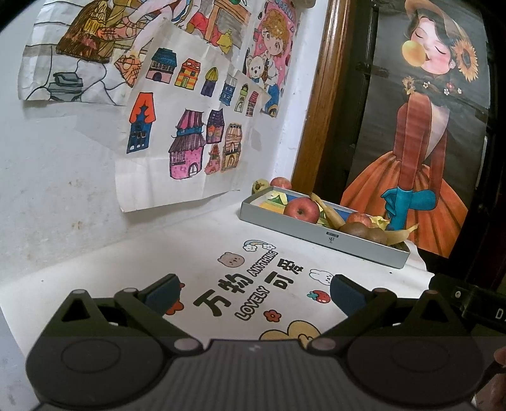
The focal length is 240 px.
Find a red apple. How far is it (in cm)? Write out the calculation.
Location: (303, 209)
Endpoints: (287, 203), (319, 213)
Size in pixels = √((319 - 287)² + (213 - 203)²) = 34 px
Actual size ≈ 6.5 cm
Distance = focal length · actual size / size in pixels = 240 · 6.5 / 34 = 45.9 cm
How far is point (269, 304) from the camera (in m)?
0.25
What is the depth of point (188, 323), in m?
0.19
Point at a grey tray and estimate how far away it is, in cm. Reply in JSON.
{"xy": [394, 257], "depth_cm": 38.8}
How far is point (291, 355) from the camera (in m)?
0.05
